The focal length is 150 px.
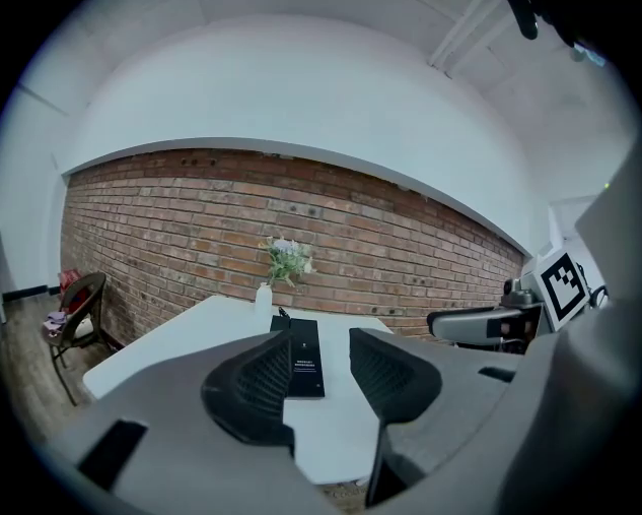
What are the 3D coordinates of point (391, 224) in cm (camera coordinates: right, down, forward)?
(36.0, -16.5, 72.7)

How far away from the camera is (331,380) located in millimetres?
307

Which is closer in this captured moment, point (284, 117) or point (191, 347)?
point (191, 347)

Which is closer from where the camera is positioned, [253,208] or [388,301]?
[253,208]

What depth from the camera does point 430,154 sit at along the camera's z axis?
23.17 inches

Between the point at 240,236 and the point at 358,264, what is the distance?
1.829ft

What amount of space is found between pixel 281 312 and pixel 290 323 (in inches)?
2.49

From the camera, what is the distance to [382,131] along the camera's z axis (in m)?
0.551

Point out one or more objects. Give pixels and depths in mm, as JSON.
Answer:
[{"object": "telephone", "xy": [305, 365], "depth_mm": 281}]

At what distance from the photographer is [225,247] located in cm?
63.2

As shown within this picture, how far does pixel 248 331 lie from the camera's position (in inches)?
17.06

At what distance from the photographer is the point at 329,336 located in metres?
0.505

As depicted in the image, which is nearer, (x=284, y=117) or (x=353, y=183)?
(x=284, y=117)

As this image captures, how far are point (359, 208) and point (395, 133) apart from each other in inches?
16.10

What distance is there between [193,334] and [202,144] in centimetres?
78.7

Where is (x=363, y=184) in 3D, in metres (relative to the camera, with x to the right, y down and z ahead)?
(0.209, -0.360, 0.697)

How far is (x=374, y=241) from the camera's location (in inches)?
28.30

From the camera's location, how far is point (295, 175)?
2.146 ft
